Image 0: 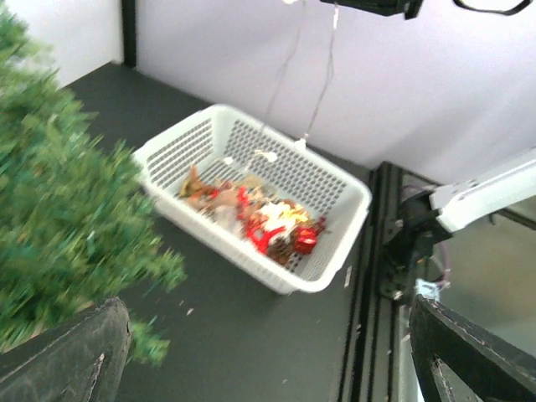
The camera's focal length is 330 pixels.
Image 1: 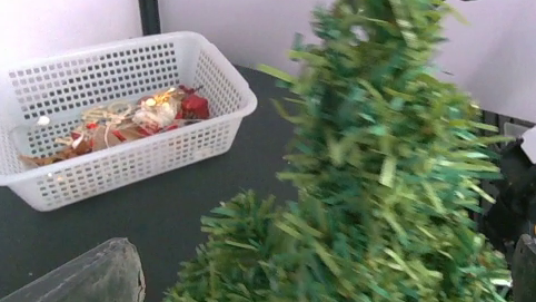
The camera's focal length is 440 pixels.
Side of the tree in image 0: left.
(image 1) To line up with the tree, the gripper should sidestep right.
